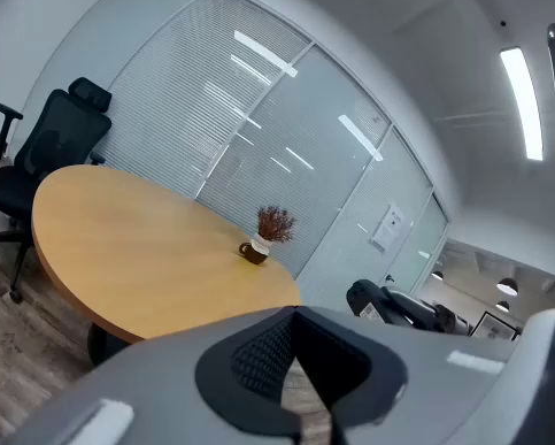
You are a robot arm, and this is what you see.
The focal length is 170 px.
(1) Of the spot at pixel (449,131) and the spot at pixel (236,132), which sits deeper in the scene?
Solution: The spot at pixel (449,131).
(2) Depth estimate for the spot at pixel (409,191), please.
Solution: About 1.69 m.
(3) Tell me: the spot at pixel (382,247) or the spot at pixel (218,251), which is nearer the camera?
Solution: The spot at pixel (218,251).
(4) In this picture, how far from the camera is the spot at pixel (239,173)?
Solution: About 1.22 m.
